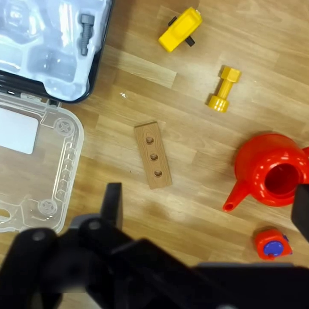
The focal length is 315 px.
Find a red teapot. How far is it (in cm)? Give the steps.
Location: (268, 158)
Edges: (276, 133), (283, 206)
Apparent size = √((283 - 276)² + (206 - 133)²) = 73 px
Real size ≈ 11.4 cm
Depth = focal length · real size / apparent size = 315 · 11.4 / 73 = 49.2 cm
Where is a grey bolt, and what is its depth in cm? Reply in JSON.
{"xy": [85, 34], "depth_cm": 44.1}
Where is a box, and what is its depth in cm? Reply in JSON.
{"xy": [4, 82], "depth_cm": 46.9}
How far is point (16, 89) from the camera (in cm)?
47.2
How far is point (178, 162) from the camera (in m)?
0.543
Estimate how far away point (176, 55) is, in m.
0.490
